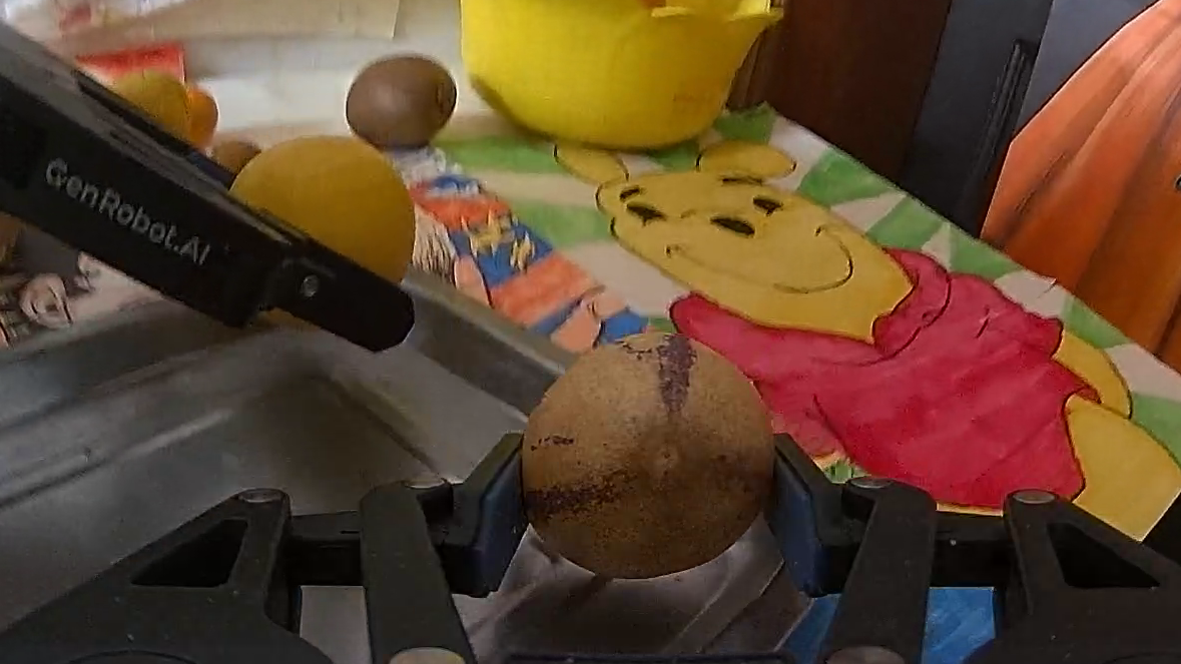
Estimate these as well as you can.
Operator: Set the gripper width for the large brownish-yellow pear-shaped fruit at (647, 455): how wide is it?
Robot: 4.1 cm
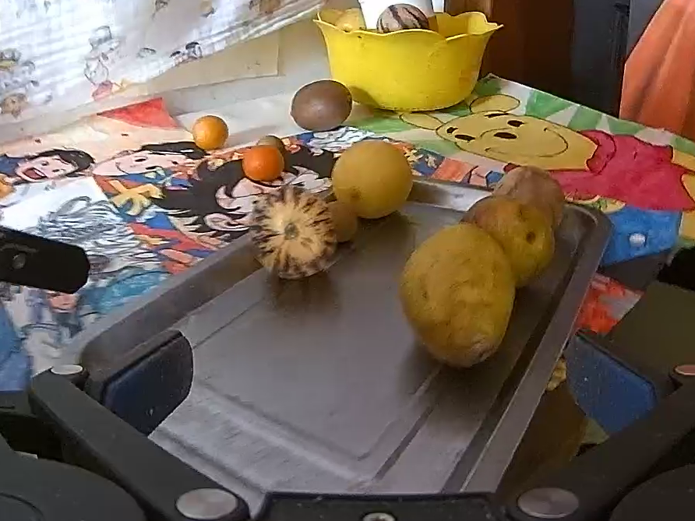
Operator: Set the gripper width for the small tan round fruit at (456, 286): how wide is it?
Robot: 5.1 cm
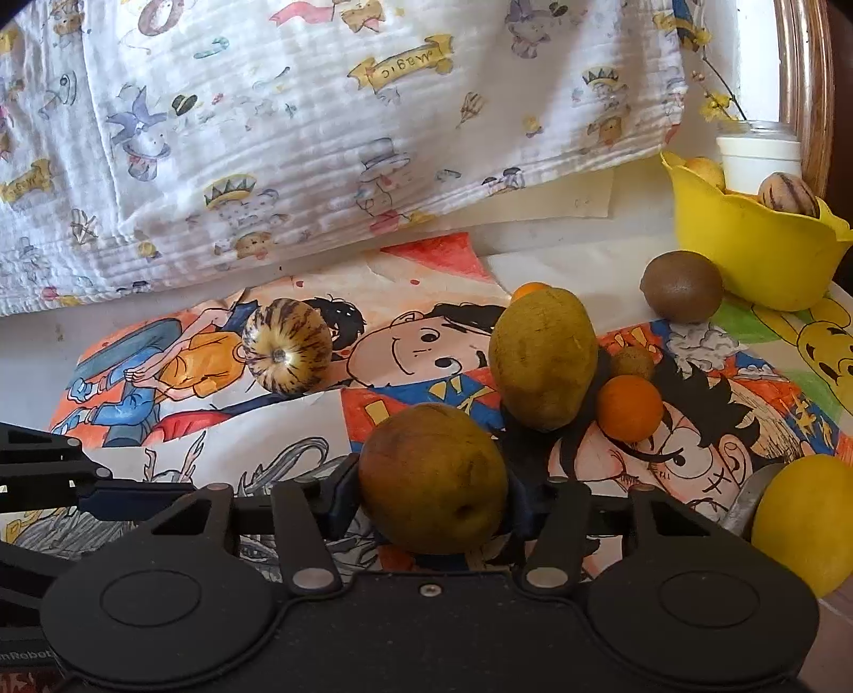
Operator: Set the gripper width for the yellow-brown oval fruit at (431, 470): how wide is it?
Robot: 4.3 cm
